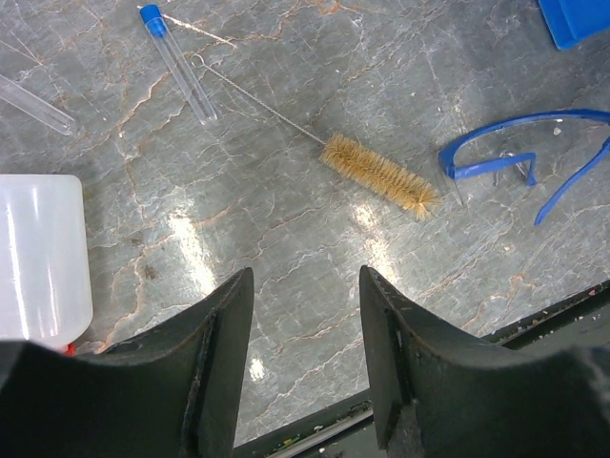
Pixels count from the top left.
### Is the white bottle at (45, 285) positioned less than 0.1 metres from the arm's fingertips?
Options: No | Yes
No

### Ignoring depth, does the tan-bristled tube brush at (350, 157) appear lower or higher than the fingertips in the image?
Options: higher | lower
higher

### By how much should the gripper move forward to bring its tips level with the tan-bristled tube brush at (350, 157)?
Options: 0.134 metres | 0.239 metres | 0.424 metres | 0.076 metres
0.134 metres

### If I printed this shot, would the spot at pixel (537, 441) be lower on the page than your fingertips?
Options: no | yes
yes

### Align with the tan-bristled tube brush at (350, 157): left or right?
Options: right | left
right

